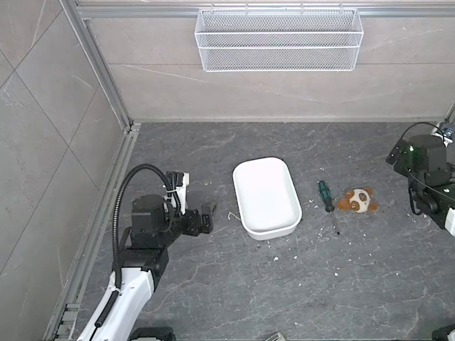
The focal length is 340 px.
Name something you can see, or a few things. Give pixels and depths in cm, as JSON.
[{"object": "white wire mesh basket", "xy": [224, 43], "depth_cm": 90.0}, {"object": "white plastic bin", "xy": [269, 204], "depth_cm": 101.3}]
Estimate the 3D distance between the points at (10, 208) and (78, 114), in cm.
35.0
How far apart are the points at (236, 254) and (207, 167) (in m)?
0.311
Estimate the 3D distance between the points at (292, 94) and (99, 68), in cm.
61.3
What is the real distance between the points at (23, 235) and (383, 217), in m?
0.905
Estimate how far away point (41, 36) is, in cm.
82.2
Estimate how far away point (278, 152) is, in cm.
114.1
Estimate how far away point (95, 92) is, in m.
1.070
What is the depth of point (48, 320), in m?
0.859
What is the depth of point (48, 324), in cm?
85.1
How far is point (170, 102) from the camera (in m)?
1.197
